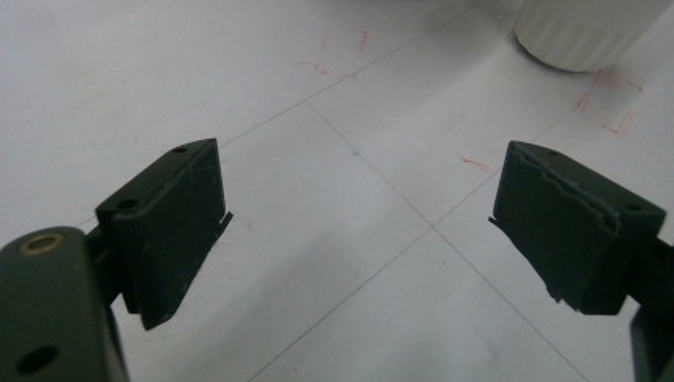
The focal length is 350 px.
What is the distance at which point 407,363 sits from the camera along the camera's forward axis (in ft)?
0.39

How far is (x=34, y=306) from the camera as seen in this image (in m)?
0.05

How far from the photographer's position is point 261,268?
0.14 m

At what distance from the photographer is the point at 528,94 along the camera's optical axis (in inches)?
7.47

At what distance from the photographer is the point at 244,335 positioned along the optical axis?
0.12 metres

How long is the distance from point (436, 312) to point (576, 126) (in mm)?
128

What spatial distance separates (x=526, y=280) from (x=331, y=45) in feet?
0.53

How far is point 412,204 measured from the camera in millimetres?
153

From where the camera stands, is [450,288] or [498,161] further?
[498,161]

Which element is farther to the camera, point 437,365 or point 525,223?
point 437,365

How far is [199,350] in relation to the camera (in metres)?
0.12

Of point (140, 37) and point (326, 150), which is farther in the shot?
point (140, 37)

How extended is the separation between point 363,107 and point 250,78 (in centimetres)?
6.4

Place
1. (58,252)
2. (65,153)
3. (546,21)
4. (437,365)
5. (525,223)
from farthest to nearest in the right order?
(546,21)
(65,153)
(437,365)
(525,223)
(58,252)

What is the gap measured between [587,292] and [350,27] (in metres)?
0.19

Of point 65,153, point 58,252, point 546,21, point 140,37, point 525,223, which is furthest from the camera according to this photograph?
point 140,37

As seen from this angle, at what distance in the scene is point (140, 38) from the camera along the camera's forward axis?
0.20 m

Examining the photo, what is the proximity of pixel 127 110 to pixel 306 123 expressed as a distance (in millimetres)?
91

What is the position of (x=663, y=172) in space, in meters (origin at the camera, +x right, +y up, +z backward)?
(0.158, 0.008, -0.165)

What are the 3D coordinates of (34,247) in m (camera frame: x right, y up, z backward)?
(-0.054, -0.010, -0.062)

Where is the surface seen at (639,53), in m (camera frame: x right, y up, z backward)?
(0.185, 0.083, -0.207)

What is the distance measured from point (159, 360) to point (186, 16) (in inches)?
7.76

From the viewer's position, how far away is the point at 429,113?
0.594 ft
